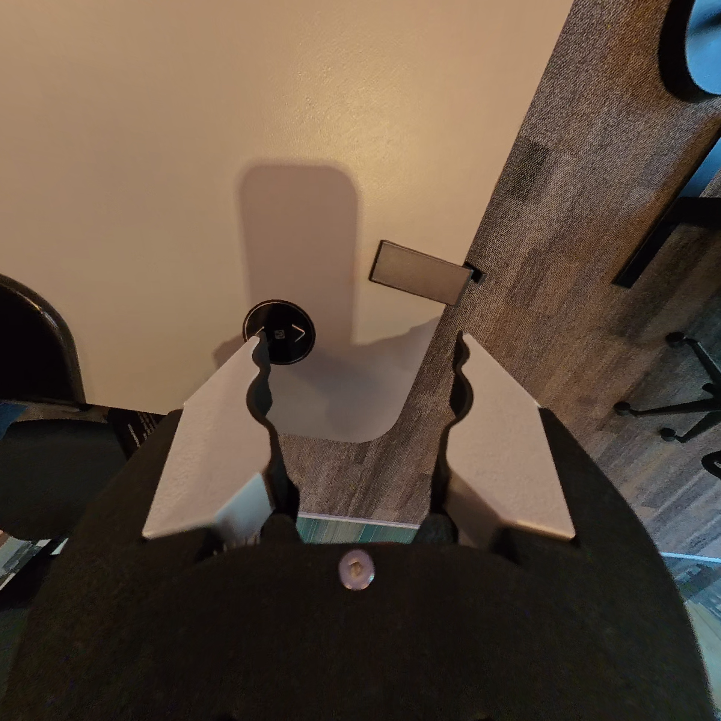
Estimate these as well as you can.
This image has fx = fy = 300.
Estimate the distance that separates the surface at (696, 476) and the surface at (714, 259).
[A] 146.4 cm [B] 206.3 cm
[A]
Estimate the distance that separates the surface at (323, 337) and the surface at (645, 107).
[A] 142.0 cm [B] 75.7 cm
[A]
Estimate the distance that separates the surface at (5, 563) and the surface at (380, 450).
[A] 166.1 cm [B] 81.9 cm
[A]
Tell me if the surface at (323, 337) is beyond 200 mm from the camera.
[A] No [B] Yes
[A]
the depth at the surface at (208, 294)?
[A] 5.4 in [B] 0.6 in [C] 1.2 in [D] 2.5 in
[A]
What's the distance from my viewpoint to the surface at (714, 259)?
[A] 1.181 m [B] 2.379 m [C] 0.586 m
[A]
